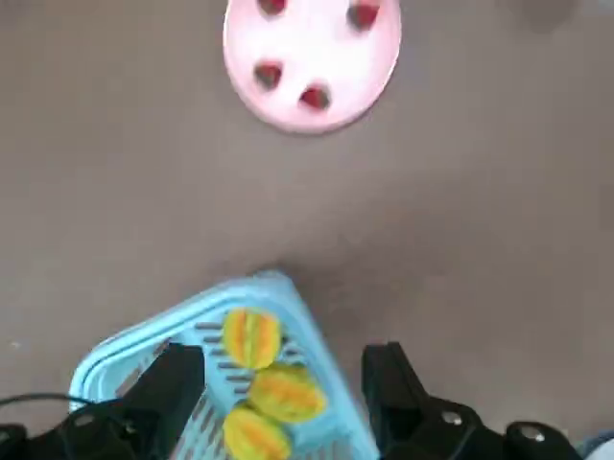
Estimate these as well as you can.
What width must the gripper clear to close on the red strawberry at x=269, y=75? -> The breadth of the red strawberry at x=269, y=75 is about 3cm.
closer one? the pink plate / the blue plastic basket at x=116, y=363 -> The nearer to the camera, of the pink plate and the blue plastic basket at x=116, y=363, is the blue plastic basket.
